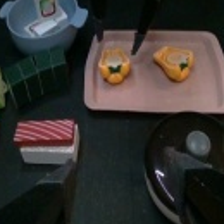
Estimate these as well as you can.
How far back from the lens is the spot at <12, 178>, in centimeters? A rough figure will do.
Approximately 36 cm.
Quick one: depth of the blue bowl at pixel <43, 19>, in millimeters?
Approximately 496 mm.
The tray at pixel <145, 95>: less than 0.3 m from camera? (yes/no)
No.
